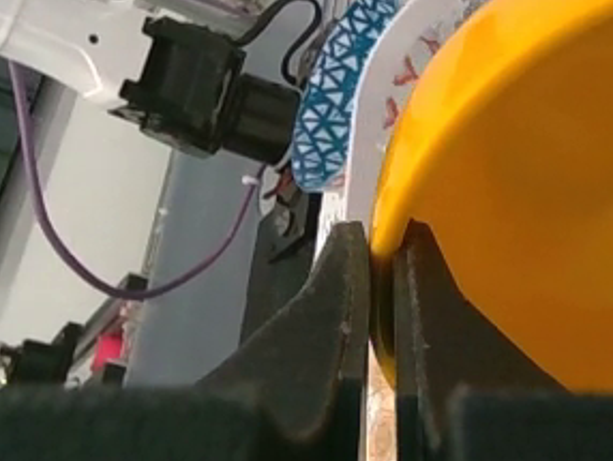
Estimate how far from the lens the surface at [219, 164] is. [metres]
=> 0.912m.
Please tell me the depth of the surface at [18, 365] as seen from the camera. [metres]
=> 1.245m.
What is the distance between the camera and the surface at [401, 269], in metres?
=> 0.117m.
